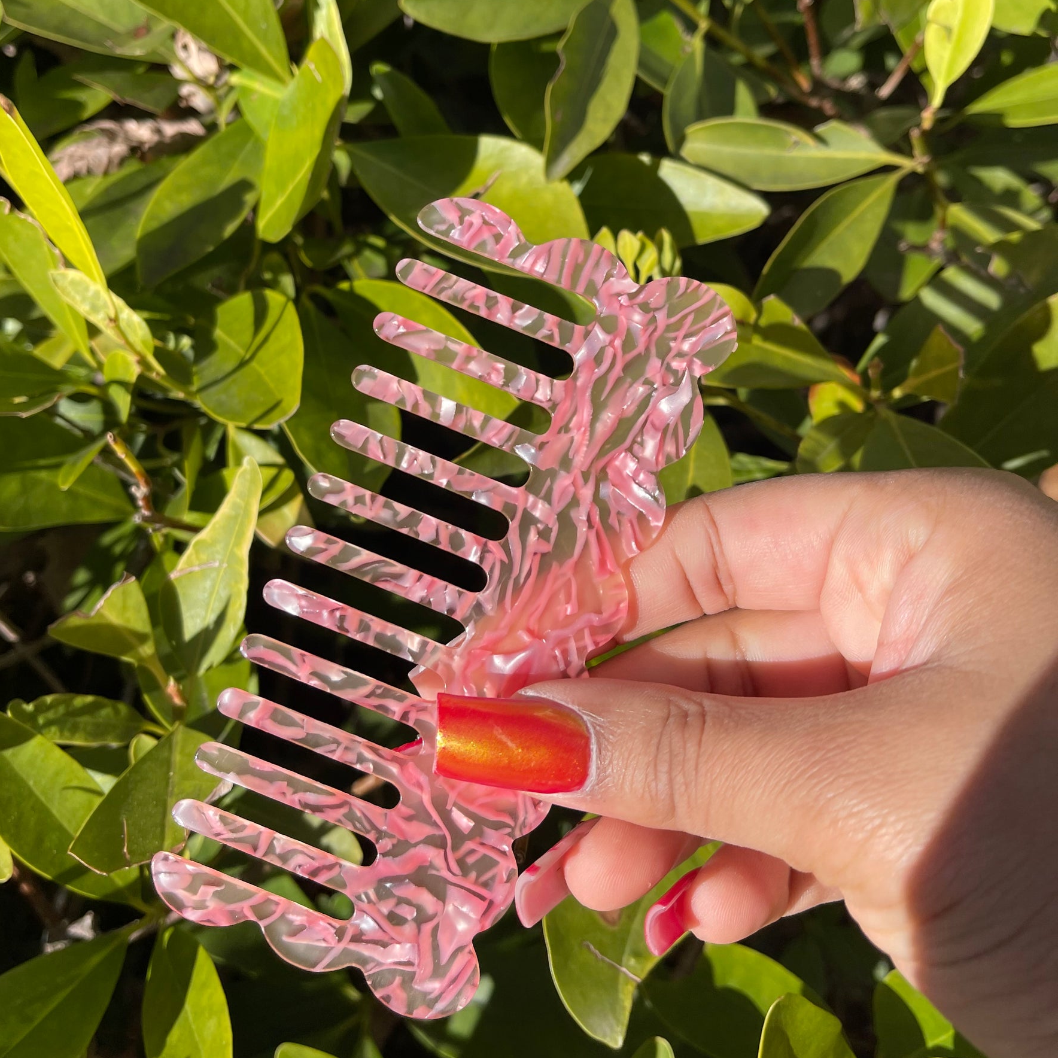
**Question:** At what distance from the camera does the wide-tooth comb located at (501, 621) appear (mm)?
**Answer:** 249mm

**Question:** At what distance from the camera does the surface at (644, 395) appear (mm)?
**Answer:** 254mm

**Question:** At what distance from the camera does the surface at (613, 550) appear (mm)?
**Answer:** 258mm

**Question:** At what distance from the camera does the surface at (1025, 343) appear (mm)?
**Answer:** 282mm

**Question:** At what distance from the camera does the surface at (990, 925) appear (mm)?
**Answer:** 213mm

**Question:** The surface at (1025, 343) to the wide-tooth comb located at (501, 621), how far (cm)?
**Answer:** 10.5cm

